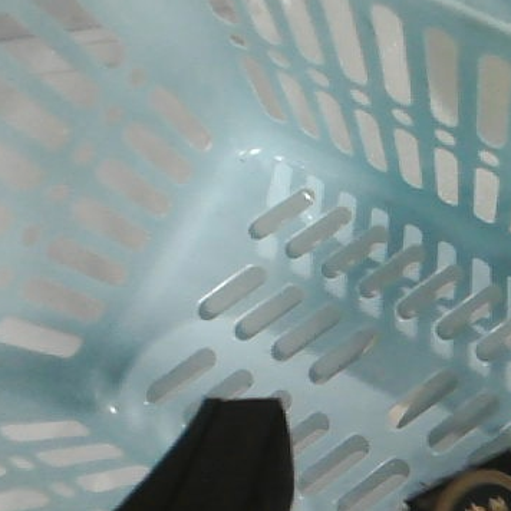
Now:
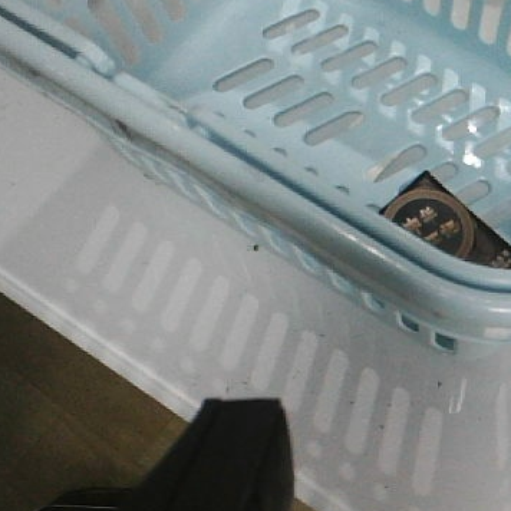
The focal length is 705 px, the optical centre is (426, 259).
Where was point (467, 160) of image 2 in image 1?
[508, 387]
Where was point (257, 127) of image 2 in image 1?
[253, 364]
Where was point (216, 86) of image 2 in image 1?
[200, 312]
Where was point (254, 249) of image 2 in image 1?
out of view
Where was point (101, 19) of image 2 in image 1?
[42, 301]
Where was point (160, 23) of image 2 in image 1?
[120, 261]
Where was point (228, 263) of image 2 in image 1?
out of view
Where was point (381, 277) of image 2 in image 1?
out of view
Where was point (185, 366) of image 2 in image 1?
out of view
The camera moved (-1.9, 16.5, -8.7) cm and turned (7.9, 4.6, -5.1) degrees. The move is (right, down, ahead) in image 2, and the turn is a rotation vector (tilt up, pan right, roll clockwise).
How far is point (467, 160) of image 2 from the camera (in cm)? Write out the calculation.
Same point in image 1: (508, 387)
Lens distortion: small
Corrected for the turn = (508, 387) rotated by (-7.9, -4.6, 5.1) degrees = (436, 494)
Disparity in y = 494 − 160 = 334 px
Pixels from centre = 494 − 259 = 235 px
Depth = (focal length × move down − pixels from centre × move ahead) ÷ disparity = (705 × 16.5 − 235 × (-8.7)) ÷ 334 = (11632.5 − (-2044.5)) ÷ 334 = 13677 ÷ 334 = 40.9 cm
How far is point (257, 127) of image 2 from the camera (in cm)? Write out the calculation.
Same point in image 1: (253, 364)
Lens distortion: small
Corrected for the turn = (253, 364) rotated by (-7.9, -4.6, 5.1) degrees = (172, 450)
Disparity in y = 450 − 127 = 323 px
Pixels from centre = 450 − 259 = 191 px
Depth = (focal length × move down − pixels from centre × move ahead) ÷ disparity = (705 × 16.5 − 191 × (-8.7)) ÷ 323 = (11632.5 − (-1661.7)) ÷ 323 = 13294.2 ÷ 323 = 41.2 cm
